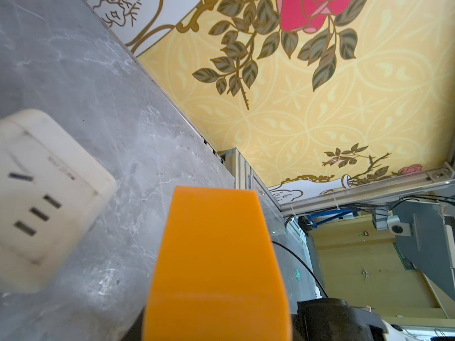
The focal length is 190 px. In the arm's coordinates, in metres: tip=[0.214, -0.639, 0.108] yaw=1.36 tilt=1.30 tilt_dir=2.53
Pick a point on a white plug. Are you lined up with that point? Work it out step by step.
White plug: at (24, 191)
Going straight down, the gripper lands at: (105, 285)
Offset right in the picture ~ -0.075 m
Offset up in the picture ~ 0.023 m
Picture right, in the arm's axes = (cos(yaw), sin(yaw)) = (cos(1.36), sin(1.36)) = (0.209, 0.978)
Picture up, in the arm's axes = (-sin(yaw), cos(yaw)) = (-0.978, 0.209)
Move = offset right * picture right + offset up * picture up = -0.075 * (0.209, 0.978) + 0.023 * (-0.978, 0.209) = (-0.038, -0.069) m
Target = tip + move = (0.214, -0.639) + (-0.038, -0.069) = (0.176, -0.708) m
Length of the move = sqrt((-0.038)**2 + (-0.069)**2) = 0.079 m
Lined up (within 0.02 m)? 0.079 >= 0.02, so no
